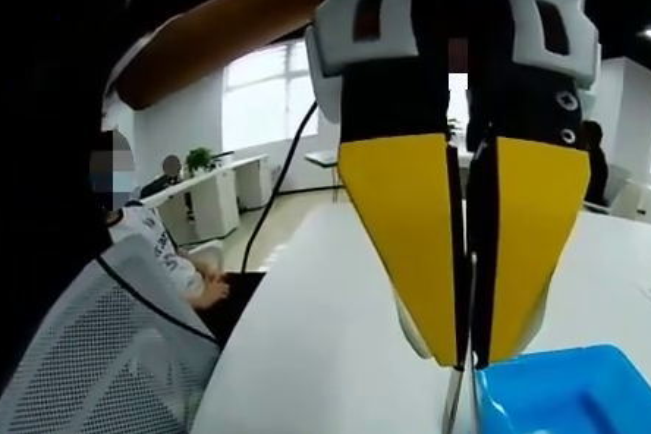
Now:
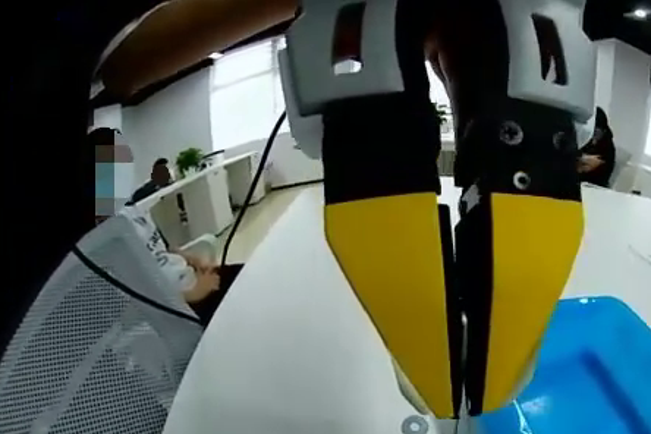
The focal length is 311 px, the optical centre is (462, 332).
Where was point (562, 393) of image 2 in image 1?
[559, 431]
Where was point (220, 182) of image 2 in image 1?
[228, 184]
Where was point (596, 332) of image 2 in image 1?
[593, 374]
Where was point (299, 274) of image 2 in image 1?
[313, 300]
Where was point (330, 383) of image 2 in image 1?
[348, 414]
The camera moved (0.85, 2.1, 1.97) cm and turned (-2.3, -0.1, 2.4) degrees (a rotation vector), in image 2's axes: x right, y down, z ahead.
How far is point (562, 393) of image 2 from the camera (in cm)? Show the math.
Same point in image 1: (559, 431)
Lens distortion: too large to triangulate
Estimated depth ~ 20.2 cm
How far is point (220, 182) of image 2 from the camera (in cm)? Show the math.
Same point in image 1: (228, 184)
Lens distortion: too large to triangulate
Estimated depth ~ 230.7 cm
